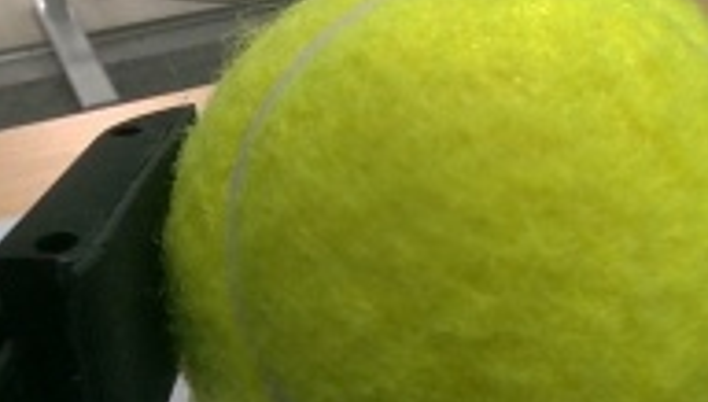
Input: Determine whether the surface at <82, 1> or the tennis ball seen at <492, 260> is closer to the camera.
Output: Out of the surface at <82, 1> and the tennis ball seen at <492, 260>, closest to the camera is the tennis ball seen at <492, 260>.
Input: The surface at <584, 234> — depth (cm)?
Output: The camera depth at the surface at <584, 234> is 7.0cm.
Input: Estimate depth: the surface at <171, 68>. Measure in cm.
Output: Relative to the camera, the surface at <171, 68> sits at a depth of 179.8cm.
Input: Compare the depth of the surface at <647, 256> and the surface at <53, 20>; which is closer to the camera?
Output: Checking the surface at <647, 256> against the surface at <53, 20>, the one with less depth is the surface at <647, 256>.
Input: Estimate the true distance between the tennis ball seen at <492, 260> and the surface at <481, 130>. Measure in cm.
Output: The real-world distance between the tennis ball seen at <492, 260> and the surface at <481, 130> is approximately 1.2cm.
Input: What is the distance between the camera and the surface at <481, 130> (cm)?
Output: The z-distance from the camera to the surface at <481, 130> is 7.1cm.
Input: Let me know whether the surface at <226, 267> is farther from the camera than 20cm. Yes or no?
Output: No.
